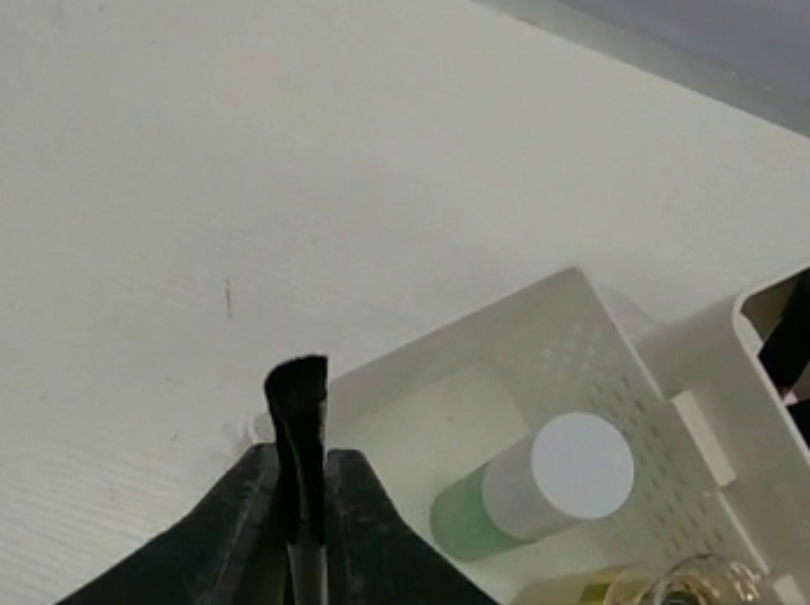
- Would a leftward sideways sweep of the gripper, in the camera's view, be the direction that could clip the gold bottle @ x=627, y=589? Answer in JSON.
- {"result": "no"}
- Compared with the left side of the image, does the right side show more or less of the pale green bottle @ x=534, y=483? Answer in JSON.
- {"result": "more"}
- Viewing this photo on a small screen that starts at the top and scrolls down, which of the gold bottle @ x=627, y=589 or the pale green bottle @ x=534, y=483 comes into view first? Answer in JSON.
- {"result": "the pale green bottle"}
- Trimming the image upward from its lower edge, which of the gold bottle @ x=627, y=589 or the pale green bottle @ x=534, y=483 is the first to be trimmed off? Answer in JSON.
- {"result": "the gold bottle"}
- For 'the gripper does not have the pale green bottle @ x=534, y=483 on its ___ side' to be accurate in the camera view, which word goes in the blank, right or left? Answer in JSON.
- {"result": "left"}
